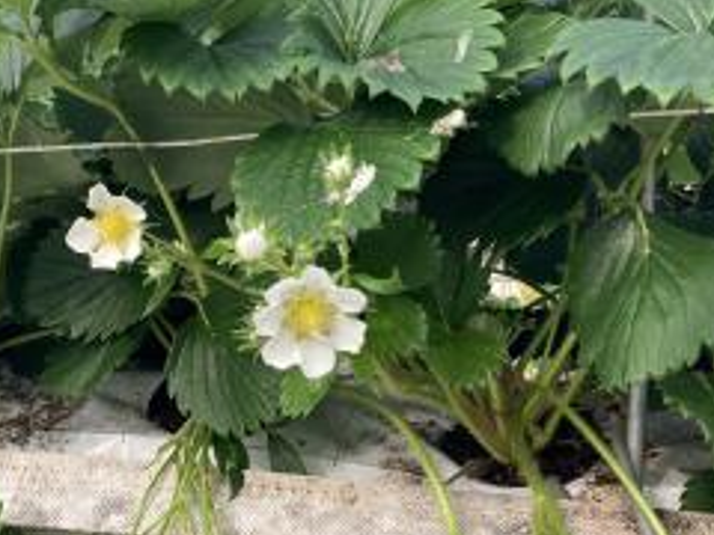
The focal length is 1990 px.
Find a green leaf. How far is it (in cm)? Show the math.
Location: (301, 170)
Edge pixels: (236, 197), (438, 141)
Span in the image = √((438 - 236)² + (197 - 141)²) = 210 px
True span ≈ 6.4 cm
Distance = focal length × true span / span in the image = 1990 × 6.4 / 210 = 60.6 cm
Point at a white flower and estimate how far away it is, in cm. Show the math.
Location: (310, 322)
Edge pixels: (263, 343), (364, 301)
Span in the image = √((364 - 263)² + (343 - 301)²) = 109 px
True span ≈ 3.3 cm
Distance = focal length × true span / span in the image = 1990 × 3.3 / 109 = 60.2 cm
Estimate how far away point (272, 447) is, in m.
0.741
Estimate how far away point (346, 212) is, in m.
0.595
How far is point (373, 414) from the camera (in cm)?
75.6
